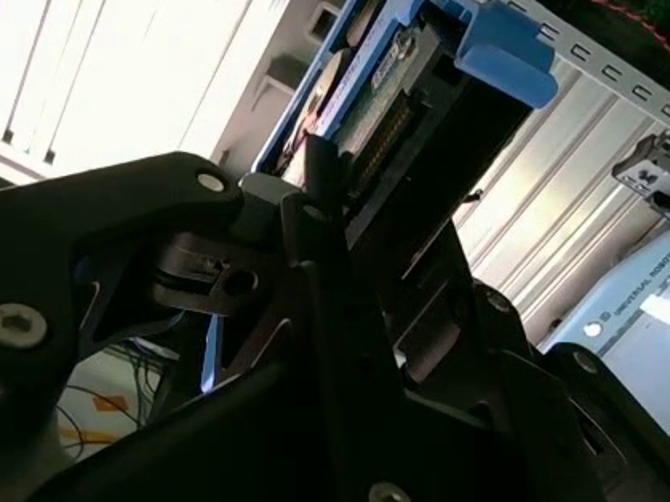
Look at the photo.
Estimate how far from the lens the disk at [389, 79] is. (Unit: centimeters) About 14.3 cm.
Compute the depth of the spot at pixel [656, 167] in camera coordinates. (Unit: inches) I'd estimate 16.5 in.
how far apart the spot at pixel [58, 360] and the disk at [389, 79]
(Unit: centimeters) roughly 10.0 cm
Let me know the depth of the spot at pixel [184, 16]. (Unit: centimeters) 50.3 cm.
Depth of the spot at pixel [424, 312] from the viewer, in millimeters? 132 mm, roughly.
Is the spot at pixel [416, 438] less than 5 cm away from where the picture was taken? Nope.
